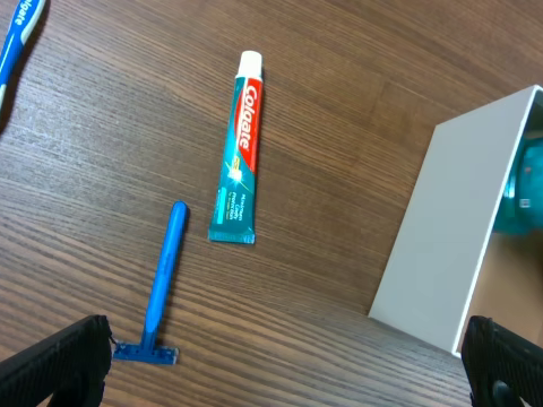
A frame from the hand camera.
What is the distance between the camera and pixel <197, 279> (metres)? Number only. 0.272
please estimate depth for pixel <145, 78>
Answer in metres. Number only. 0.276
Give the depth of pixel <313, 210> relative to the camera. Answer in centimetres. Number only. 29.8
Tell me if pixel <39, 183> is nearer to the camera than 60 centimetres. yes
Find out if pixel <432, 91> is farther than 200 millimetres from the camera yes
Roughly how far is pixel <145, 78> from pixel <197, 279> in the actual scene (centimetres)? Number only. 15.4
